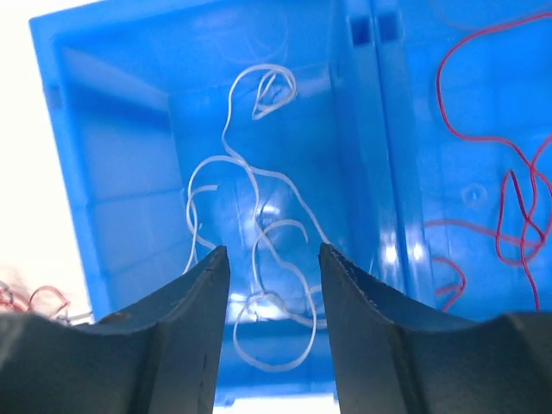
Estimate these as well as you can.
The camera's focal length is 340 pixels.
Operator: What distance along the pointing axis separates the jaws from the blue divided bin at x=139, y=72?
Robot: 11.1 centimetres
Operator: Say whether the arm needs to shift left or right to align with the blue divided bin at x=139, y=72.
Robot: Left
